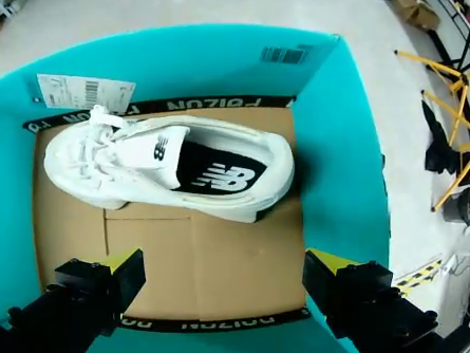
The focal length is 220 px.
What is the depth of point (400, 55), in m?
1.235
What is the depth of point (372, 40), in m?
1.224
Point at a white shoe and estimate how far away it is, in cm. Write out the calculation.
Location: (169, 168)
Opposite edges: (165, 205), (174, 117)
Apparent span = sqrt((174 - 165)^2 + (205 - 117)^2) = 88 px
Real span: about 7.0 cm
Distance = focal length * real span / apparent span = 220 * 7.0 / 88 = 17.5 cm
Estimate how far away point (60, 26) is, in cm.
88.7
